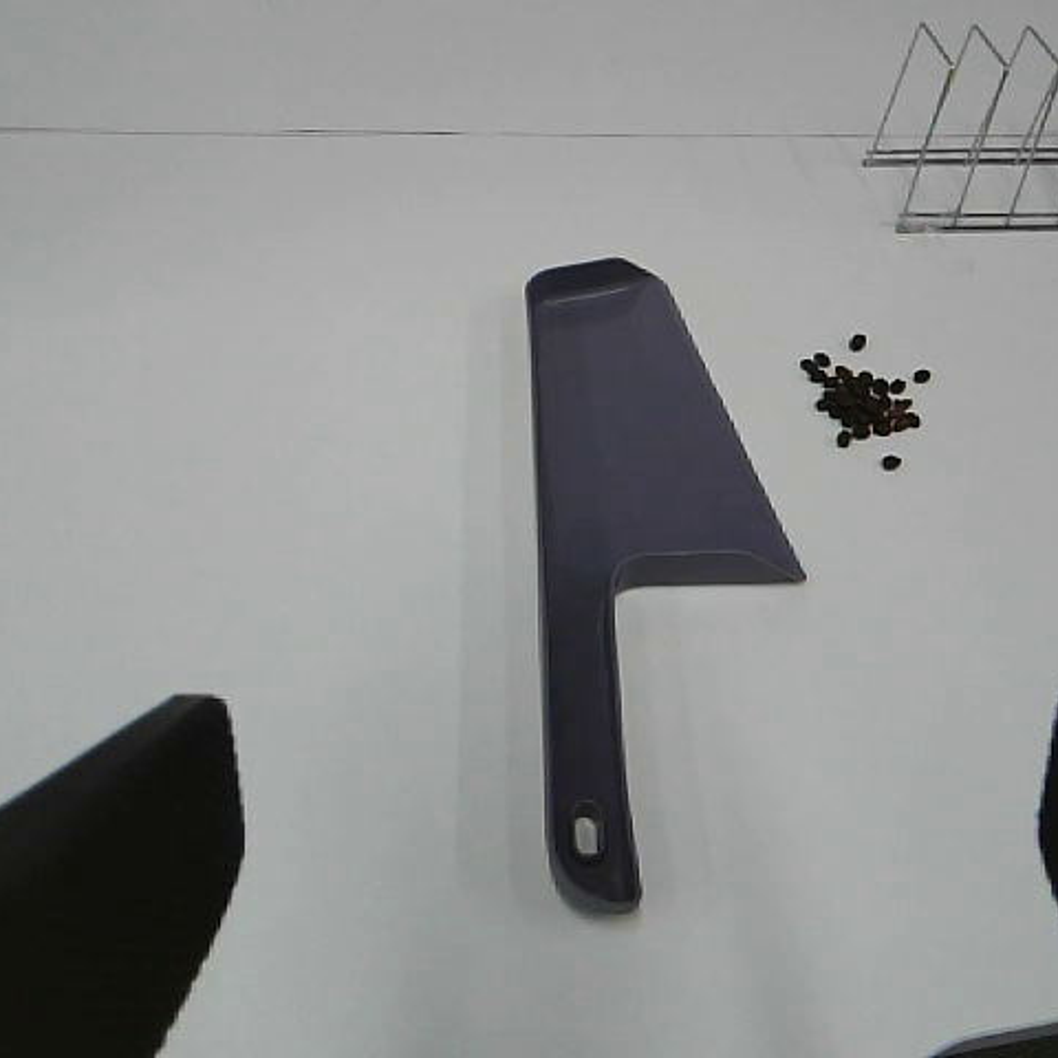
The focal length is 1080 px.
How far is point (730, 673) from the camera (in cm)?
42.5
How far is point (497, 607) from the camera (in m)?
0.434
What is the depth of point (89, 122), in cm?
64.1
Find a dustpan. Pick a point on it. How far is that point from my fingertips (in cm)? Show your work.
Where the fingertips would meet: at (641, 766), depth ~ 12.1 cm
Dustpan: at (627, 488), depth ~ 48.8 cm
Ahead = object depth - fingertip depth = 48.8 - 12.1 = 36.7 cm
Right of the fingertips ~ -0.7 cm
Down from the fingertips ~ -2.8 cm
Distance = sqrt(ahead**2 + right**2 + down**2) = sqrt(36.7**2 + (-0.7)**2 + (-2.8)**2) = 36.8 cm
